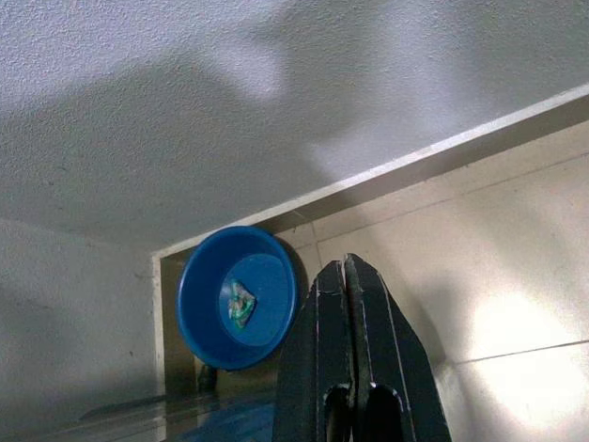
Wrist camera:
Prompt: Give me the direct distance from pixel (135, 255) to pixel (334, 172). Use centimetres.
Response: 47cm.

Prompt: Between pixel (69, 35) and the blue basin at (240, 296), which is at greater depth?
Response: The blue basin at (240, 296).

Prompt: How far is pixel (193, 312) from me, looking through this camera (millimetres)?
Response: 824mm.

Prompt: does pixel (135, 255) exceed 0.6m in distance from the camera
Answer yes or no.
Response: Yes.

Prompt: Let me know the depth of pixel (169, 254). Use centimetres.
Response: 86cm.

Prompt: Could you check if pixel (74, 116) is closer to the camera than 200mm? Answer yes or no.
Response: No.

